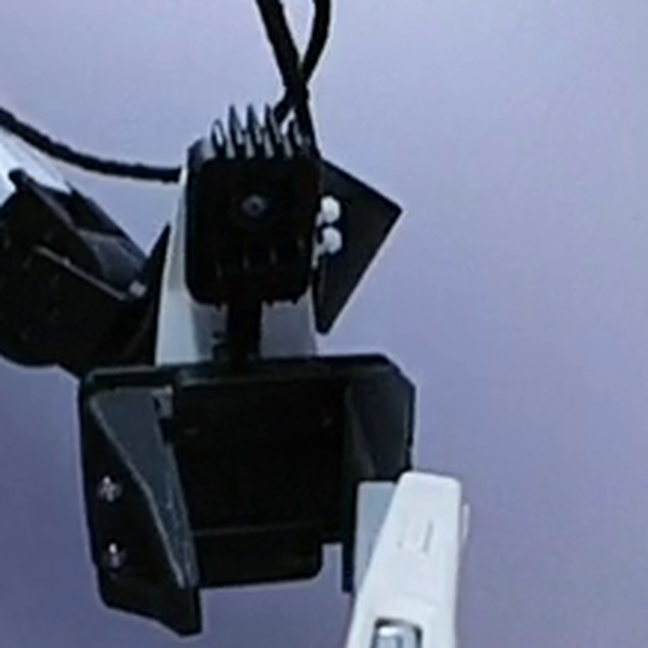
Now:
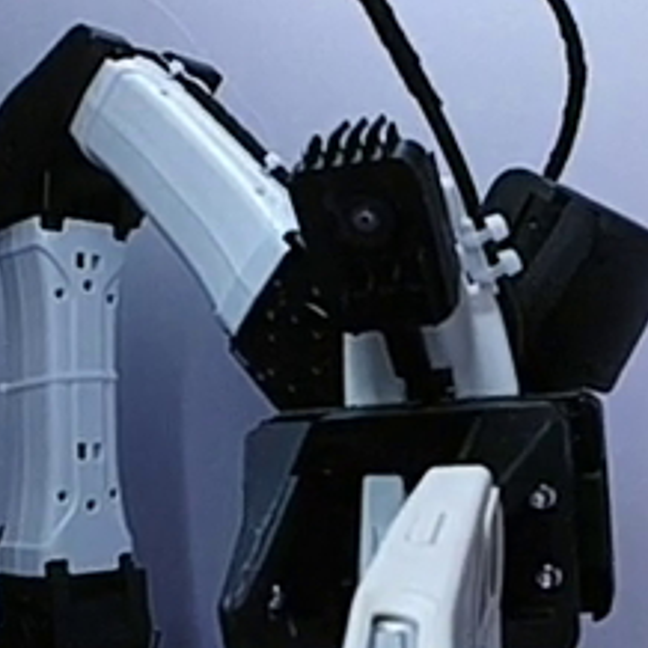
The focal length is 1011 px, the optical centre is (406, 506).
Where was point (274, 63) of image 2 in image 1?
out of view
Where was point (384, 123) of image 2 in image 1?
moved
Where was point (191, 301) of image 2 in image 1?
out of view
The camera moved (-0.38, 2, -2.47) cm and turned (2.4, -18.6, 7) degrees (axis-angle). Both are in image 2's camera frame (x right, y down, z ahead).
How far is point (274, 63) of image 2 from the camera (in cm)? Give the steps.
Same point in image 1: out of view, so can't triangulate
Depth by eye ≈ 64.6 cm
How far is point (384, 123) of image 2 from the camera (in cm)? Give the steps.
Same point in image 1: it moved, so can't triangulate
Depth by eye ≈ 23.5 cm
